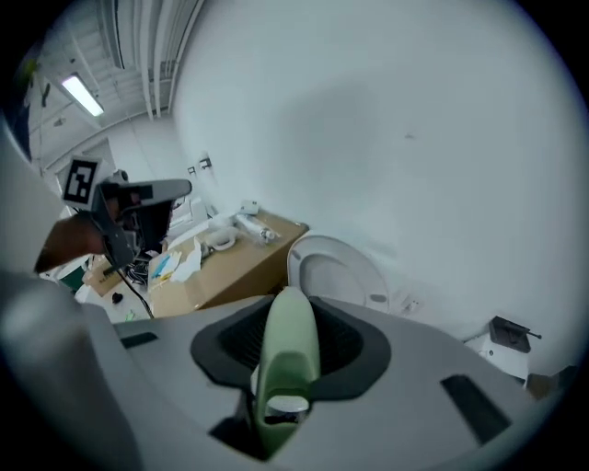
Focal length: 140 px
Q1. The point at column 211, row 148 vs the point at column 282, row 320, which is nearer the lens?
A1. The point at column 282, row 320.

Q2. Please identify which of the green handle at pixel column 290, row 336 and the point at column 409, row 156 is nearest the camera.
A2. The green handle at pixel column 290, row 336.

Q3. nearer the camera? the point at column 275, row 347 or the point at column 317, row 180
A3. The point at column 275, row 347.

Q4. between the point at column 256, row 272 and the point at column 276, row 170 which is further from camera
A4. The point at column 276, row 170.

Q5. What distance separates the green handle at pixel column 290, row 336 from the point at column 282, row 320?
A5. 0.013 m.

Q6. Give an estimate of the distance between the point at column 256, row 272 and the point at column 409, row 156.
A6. 0.647 m.

